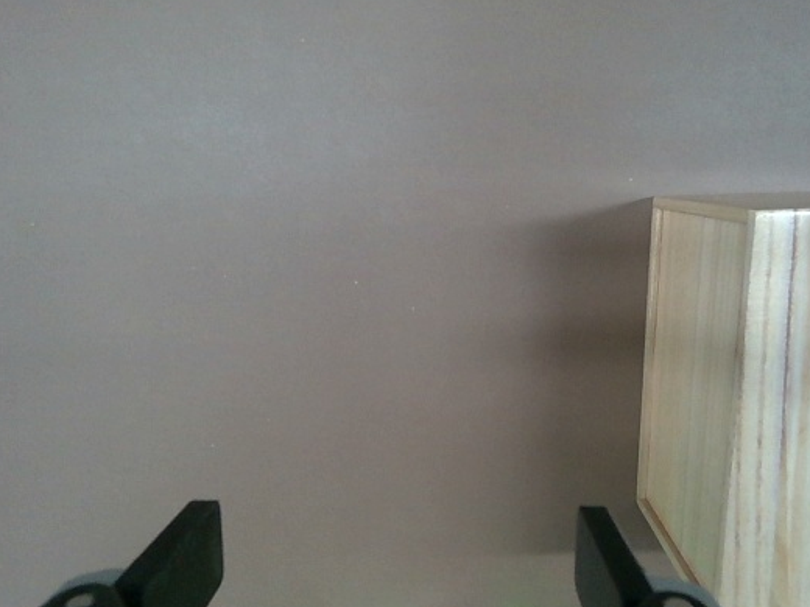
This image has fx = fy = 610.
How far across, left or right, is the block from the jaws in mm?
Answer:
right: 273
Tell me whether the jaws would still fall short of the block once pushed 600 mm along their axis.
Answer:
no
